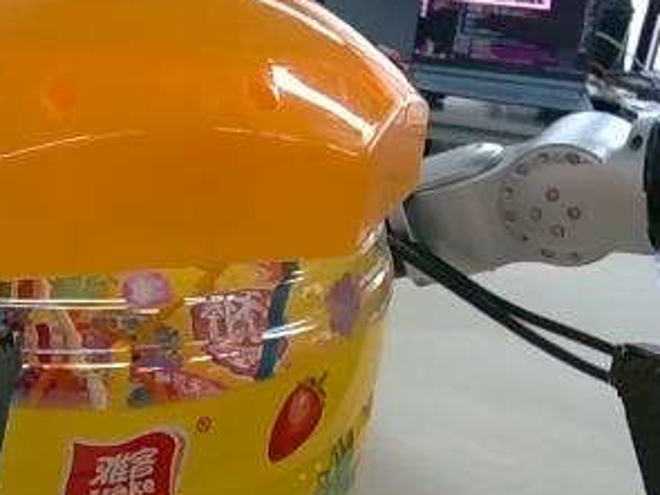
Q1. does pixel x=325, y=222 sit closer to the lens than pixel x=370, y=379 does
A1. Yes

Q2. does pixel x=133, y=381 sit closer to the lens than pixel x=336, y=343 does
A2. Yes

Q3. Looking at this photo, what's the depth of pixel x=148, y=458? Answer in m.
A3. 0.136 m

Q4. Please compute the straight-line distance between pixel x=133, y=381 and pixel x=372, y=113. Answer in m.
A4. 0.058 m

